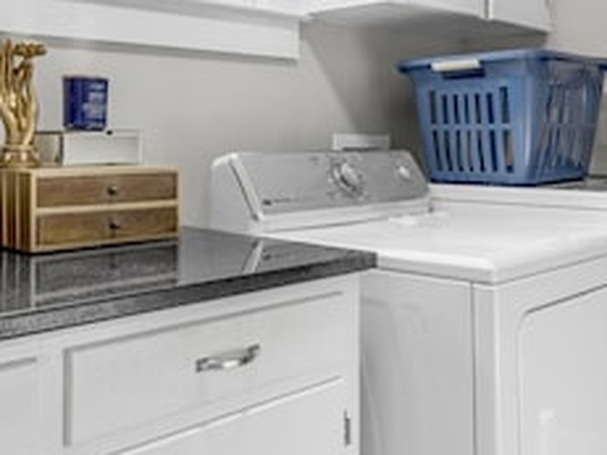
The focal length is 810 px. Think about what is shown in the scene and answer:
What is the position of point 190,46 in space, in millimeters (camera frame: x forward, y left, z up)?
(2086, 299, 479)

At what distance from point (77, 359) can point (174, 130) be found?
111 centimetres

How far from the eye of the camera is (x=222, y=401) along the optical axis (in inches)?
50.7

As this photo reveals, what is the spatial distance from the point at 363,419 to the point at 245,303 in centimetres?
57

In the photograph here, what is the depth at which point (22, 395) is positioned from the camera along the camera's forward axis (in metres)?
1.00

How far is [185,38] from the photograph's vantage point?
2073mm

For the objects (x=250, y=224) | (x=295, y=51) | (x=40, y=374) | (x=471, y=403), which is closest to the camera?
(x=40, y=374)

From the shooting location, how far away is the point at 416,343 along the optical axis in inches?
66.2

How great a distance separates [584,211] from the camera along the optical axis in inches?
90.8

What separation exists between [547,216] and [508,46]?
112 cm

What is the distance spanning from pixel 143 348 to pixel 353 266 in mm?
457

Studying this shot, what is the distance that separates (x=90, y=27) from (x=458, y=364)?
1080mm

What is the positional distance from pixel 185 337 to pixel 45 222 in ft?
1.31

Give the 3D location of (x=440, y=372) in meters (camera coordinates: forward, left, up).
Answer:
(1.65, -0.24, -0.26)

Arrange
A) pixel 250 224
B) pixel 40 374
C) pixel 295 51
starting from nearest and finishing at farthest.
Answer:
pixel 40 374, pixel 250 224, pixel 295 51

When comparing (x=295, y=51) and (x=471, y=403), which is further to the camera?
(x=295, y=51)

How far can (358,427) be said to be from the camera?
5.30 ft

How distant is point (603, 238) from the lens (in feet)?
6.43

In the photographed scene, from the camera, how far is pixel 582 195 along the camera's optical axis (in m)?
2.31

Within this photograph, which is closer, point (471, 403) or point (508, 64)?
point (471, 403)

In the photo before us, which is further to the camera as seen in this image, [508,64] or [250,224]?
[508,64]

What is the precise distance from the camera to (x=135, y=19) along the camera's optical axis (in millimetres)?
1946

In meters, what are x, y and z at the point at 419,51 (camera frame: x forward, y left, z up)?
(2.99, -0.39, 0.64)
